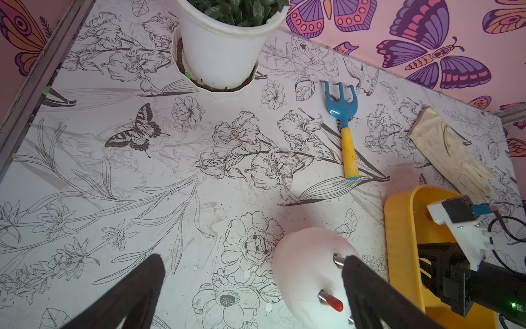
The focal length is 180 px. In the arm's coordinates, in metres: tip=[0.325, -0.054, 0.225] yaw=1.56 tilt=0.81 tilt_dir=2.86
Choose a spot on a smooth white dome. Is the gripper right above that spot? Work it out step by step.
Smooth white dome: at (307, 265)
Where the gripper would land: (218, 236)
Error right in the image ≈ 0.097 m
Error up in the image ≈ -0.026 m
Image right, in the arm's axes = (cos(yaw), sin(yaw)) = (cos(1.56), sin(1.56)) = (0.011, 1.000)
Image up, in the arm's axes = (-sin(yaw), cos(yaw)) = (-1.000, 0.011)
Move = error right × image right + error up × image up = 0.097 × (0.011, 1.000) + (-0.026) × (-1.000, 0.011) = (0.027, 0.097) m
Goal = tip + move = (0.325, -0.054) + (0.027, 0.097) = (0.352, 0.043) m
Length of the move = √(0.027² + 0.097²) = 0.101 m
Lined up (within 0.02 m)? 0.101 ≥ 0.02, so no
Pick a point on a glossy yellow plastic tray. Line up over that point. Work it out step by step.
Glossy yellow plastic tray: at (398, 227)
Where the gripper would land: (218, 236)
Error right in the image ≈ 0.323 m
Error up in the image ≈ 0.009 m
Image right, in the arm's axes = (cos(yaw), sin(yaw)) = (cos(1.56), sin(1.56)) = (0.011, 1.000)
Image up, in the arm's axes = (-sin(yaw), cos(yaw)) = (-1.000, 0.011)
Move = error right × image right + error up × image up = 0.323 × (0.011, 1.000) + 0.009 × (-1.000, 0.011) = (-0.005, 0.323) m
Goal = tip + move = (0.325, -0.054) + (-0.005, 0.323) = (0.320, 0.269) m
Length of the move = √((-0.005)² + 0.323²) = 0.323 m
Lined up before moving (within 0.02 m)? 0.323 ≥ 0.02, so no
